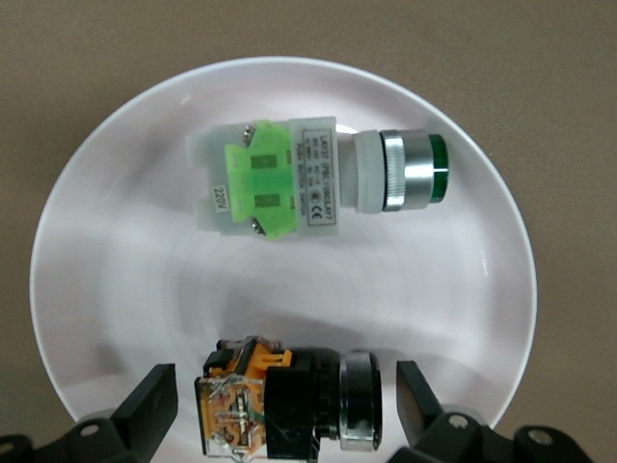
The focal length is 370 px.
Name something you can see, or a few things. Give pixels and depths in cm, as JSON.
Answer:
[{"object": "pink plate", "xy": [115, 290], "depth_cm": 15.3}, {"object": "orange switch", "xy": [288, 399], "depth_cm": 13.2}]

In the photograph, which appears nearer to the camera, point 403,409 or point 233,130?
point 233,130

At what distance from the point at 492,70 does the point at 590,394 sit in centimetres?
14.4

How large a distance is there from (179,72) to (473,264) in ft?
0.435

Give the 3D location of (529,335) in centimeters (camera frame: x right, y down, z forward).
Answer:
(7.9, 3.7, 13.4)

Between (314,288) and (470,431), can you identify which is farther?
(314,288)

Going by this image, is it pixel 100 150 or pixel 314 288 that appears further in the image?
pixel 314 288

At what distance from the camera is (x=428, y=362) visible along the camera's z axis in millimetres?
157

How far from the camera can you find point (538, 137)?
13.8 centimetres

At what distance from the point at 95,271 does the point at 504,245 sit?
0.157 meters

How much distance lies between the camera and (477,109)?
0.137 m

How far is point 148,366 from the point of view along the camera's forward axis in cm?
16.1

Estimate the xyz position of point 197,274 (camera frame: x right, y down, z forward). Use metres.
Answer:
(-0.046, 0.017, 0.152)

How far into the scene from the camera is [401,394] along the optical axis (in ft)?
0.460

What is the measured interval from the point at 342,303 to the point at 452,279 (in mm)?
45

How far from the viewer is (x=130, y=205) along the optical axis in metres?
0.144

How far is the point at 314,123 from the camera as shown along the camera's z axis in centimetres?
11.0

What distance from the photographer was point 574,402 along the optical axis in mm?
163
